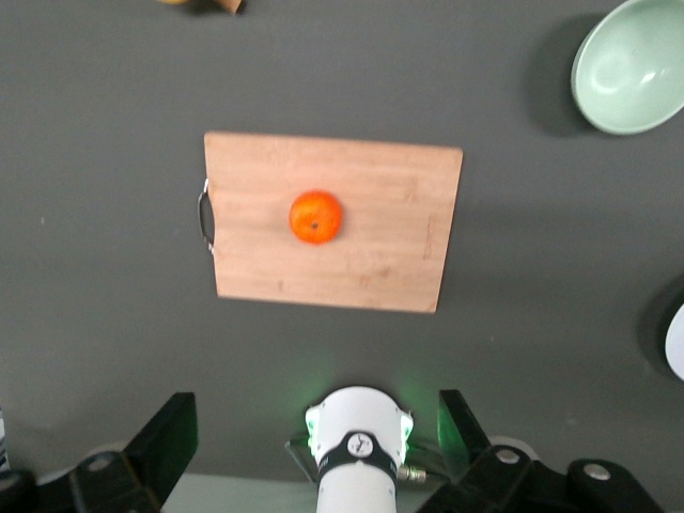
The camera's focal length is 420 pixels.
Give me the depth of point 88,384. [inches]
Roughly 28.4 inches.

Camera-to-point 294,228 range? [inches]
About 20.4 inches.

Is point 102,492 more in the foreground than point 516,172? Yes or no?
Yes

